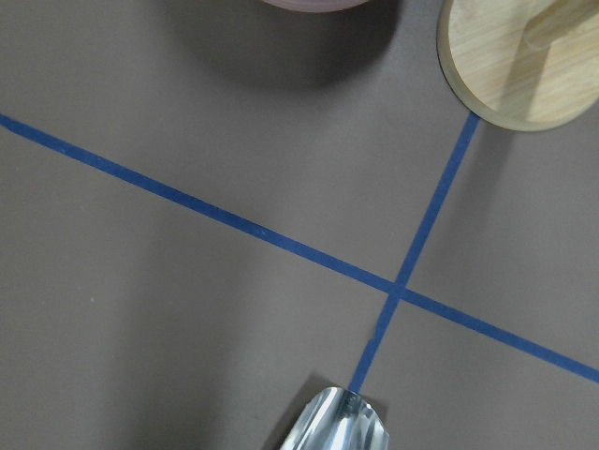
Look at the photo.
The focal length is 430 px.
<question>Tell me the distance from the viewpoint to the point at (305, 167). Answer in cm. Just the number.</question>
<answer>34.5</answer>
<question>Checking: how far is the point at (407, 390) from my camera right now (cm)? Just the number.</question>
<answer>34.8</answer>
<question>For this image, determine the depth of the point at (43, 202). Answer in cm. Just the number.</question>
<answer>33.7</answer>
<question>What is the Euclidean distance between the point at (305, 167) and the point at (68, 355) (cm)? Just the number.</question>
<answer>23.7</answer>
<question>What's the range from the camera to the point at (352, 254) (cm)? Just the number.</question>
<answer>34.6</answer>
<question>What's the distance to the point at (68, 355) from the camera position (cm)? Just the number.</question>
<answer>33.8</answer>
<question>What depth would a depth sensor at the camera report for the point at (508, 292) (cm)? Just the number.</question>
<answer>35.1</answer>
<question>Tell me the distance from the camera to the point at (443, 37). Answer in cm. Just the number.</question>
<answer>34.1</answer>
